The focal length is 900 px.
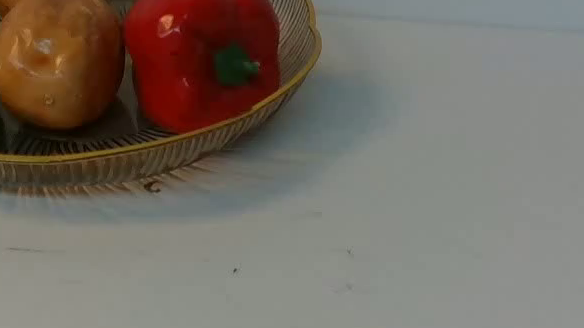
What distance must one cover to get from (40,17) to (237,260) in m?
0.15

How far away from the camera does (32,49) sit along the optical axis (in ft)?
1.40

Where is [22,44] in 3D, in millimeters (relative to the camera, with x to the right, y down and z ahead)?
(-126, -56, 430)

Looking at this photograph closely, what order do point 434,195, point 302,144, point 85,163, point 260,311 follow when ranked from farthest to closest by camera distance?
1. point 302,144
2. point 434,195
3. point 85,163
4. point 260,311

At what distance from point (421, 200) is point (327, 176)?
0.157ft

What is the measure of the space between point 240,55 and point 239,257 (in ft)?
0.34

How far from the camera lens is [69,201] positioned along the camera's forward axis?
420mm

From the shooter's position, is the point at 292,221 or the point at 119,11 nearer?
the point at 292,221

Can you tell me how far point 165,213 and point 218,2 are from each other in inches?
4.09

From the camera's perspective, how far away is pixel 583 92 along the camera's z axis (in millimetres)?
513

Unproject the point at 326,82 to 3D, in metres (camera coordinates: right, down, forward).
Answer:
(0.020, -0.047, 0.521)

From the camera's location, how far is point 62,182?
1.361 feet

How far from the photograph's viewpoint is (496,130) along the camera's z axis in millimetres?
478

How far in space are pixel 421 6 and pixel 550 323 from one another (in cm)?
28.9

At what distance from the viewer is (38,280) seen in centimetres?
37.5

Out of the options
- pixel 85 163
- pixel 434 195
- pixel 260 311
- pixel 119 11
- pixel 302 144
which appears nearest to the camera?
pixel 260 311

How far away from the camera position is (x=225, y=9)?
1.420 feet

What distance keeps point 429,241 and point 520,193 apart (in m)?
0.06

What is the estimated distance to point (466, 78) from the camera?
20.65 inches

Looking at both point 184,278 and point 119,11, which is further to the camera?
point 119,11

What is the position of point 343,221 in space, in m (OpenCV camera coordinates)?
(0.023, 0.026, 0.410)

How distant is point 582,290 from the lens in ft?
1.23
